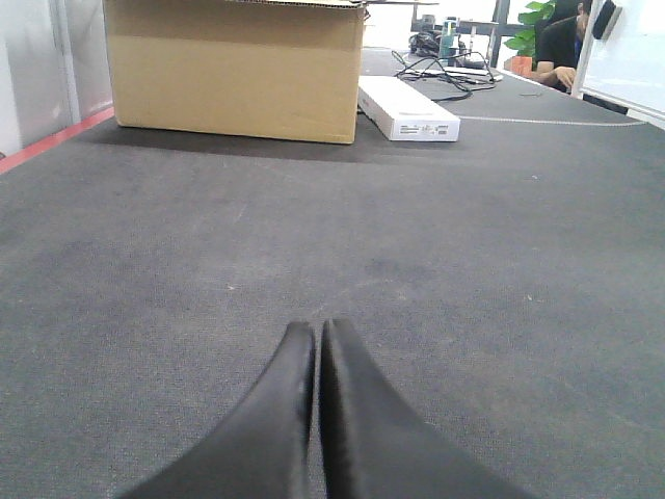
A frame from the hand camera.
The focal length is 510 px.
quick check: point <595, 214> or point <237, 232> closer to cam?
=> Point <237, 232>.
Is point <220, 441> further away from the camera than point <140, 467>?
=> Nope.
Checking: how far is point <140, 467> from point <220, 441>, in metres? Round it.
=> 0.26 m.
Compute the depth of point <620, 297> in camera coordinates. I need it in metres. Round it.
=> 0.50 m.
